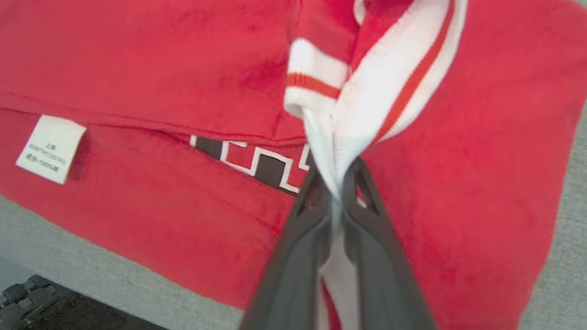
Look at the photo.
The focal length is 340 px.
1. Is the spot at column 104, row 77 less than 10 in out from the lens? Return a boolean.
True
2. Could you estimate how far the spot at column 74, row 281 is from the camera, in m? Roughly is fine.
Roughly 0.22 m.
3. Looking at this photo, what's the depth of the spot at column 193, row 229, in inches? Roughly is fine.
Roughly 7 in.
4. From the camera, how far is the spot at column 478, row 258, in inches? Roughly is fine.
Roughly 6 in.
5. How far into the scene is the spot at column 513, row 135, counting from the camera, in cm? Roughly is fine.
Roughly 15 cm.
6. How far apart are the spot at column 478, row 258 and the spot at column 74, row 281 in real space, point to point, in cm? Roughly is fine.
Roughly 23 cm.
